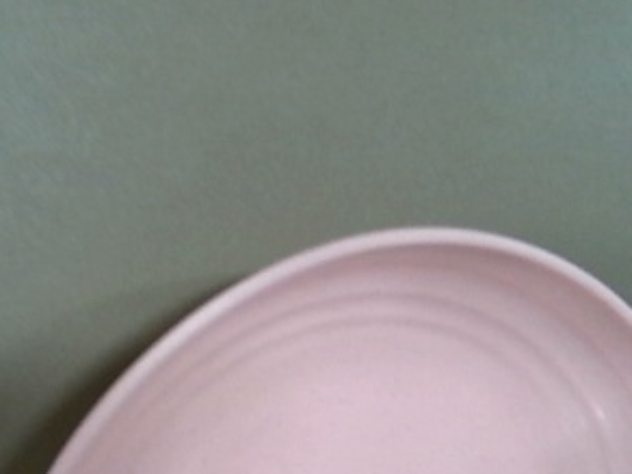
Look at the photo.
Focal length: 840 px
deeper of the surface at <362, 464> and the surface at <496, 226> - The surface at <496, 226>
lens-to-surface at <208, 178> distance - 18.6 centimetres
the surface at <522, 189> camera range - 23.4 centimetres
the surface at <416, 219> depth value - 21.6 centimetres
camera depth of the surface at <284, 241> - 19.6 centimetres
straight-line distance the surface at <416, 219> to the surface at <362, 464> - 6.2 centimetres
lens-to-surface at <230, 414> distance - 17.8 centimetres
